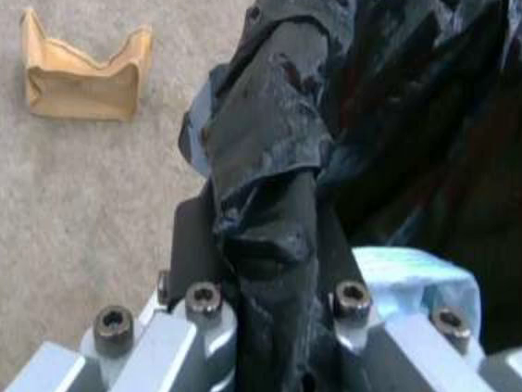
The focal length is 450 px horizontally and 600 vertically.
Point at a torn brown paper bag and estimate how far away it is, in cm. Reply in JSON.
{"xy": [67, 84], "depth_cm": 53.6}
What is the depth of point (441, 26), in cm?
15.9
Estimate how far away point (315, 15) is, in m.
0.129
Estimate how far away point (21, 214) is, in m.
0.495
